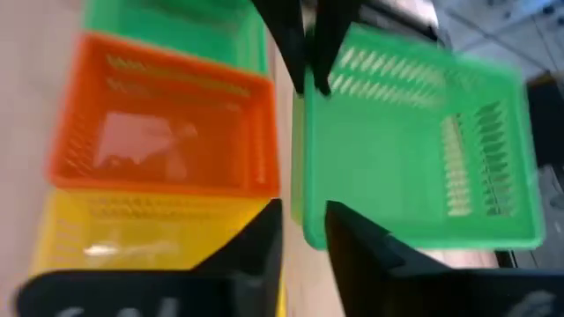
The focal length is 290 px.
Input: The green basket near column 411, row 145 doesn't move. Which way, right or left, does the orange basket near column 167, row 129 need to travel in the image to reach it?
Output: Right
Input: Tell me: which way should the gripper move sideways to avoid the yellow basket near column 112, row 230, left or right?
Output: Right
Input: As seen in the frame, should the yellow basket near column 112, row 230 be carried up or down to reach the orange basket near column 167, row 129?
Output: Up
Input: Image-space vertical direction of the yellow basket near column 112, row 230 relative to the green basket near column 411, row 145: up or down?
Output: Down
